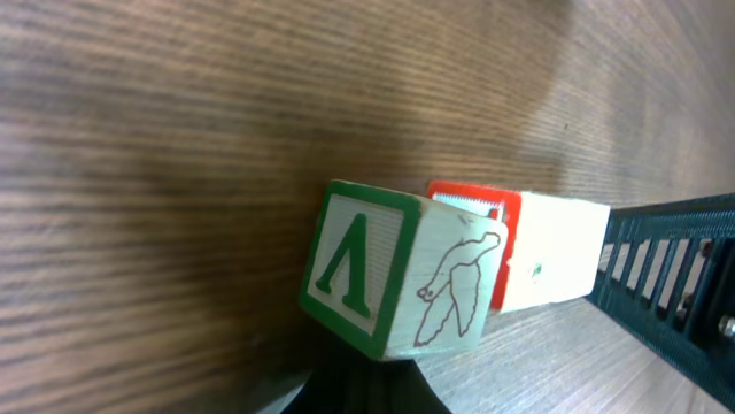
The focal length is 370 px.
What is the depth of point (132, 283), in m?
0.064
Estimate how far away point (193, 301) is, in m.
0.071
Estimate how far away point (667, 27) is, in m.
0.222
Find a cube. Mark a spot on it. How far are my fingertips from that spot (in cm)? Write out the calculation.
Where the fingertips would meet: pixel (364, 339), depth ~ 9.5 cm
Cube: pixel (404, 265), depth ~ 6.5 cm
Ahead = object depth - fingertip depth = 6.5 - 9.5 = -3.0 cm
Right of the fingertips ~ 0.7 cm
Down from the fingertips ~ -2.4 cm
Straight-line distance = sqrt(ahead**2 + right**2 + down**2) = sqrt((-3.0)**2 + 0.7**2 + (-2.4)**2) = 3.9 cm
